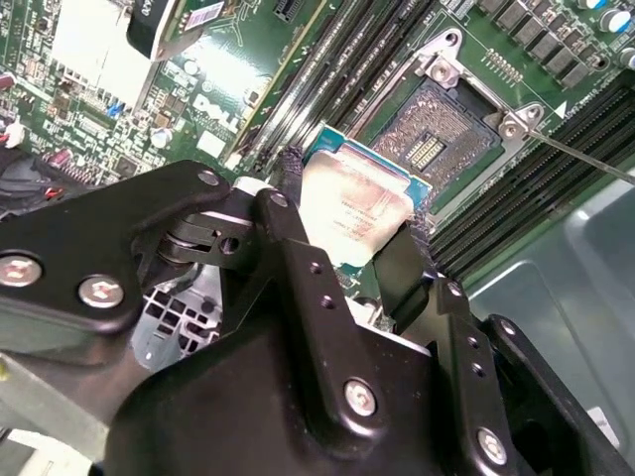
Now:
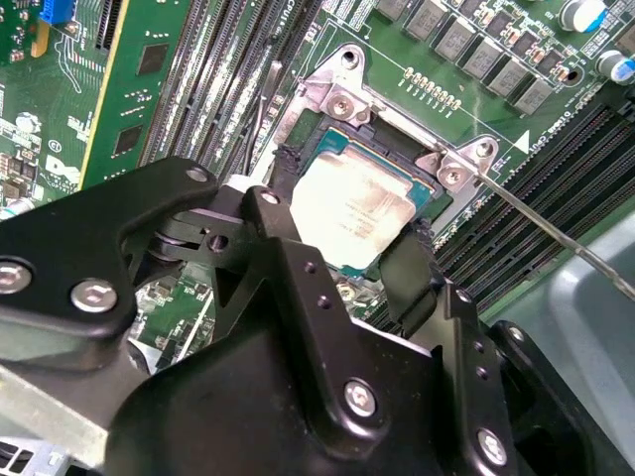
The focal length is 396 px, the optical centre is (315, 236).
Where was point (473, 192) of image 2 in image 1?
[520, 146]
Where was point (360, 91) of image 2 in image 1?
[455, 62]
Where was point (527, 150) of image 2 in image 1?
[563, 116]
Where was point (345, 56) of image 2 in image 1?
[448, 36]
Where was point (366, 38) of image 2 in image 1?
[465, 25]
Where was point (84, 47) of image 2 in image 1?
[256, 11]
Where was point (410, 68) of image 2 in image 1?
[491, 49]
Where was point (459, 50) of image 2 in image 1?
[530, 38]
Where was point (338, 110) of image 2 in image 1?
[439, 74]
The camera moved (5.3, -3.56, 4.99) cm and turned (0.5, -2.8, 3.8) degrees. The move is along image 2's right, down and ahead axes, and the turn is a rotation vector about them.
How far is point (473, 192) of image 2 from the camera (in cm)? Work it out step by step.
Same point in image 1: (520, 146)
Lens distortion: small
Without the rotation = (520, 146) rotated by (-0.5, 2.8, -3.8) degrees = (538, 133)
Parallax in x = 538 - 473 = 65 px
Pixels from centre = 538 - 315 = 223 px
Depth = (focal length * move right - pixels from centre * move ahead) / parallax = (396 * 5.3 - 223 * 4.99) / 65 = (2098.8 - 1112.77) / 65 = 986.03 / 65 = 15.2 cm
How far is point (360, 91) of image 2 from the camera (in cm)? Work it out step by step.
Same point in image 1: (455, 62)
Lens distortion: small
Without the rotation = (455, 62) rotated by (-0.5, 2.8, -3.8) degrees = (465, 53)
Parallax in x = 465 - 360 = 105 px
Pixels from centre = 465 - 315 = 150 px
Depth = (focal length * move right - pixels from centre * move ahead) / parallax = (396 * 5.3 - 150 * 4.99) / 105 = (2098.8 - 748.5) / 105 = 1350.3 / 105 = 12.9 cm
